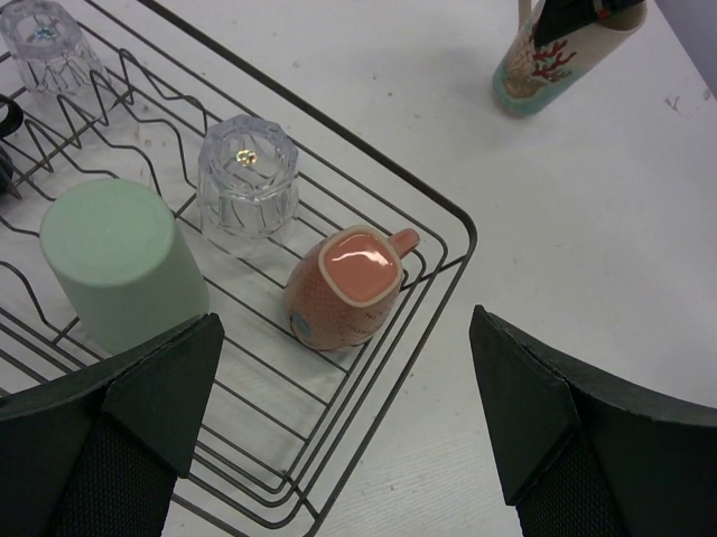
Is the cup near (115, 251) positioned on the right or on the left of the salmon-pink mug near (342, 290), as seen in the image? Left
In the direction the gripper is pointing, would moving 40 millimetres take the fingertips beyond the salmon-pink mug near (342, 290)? Nope
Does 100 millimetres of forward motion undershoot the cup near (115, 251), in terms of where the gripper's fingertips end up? Nope
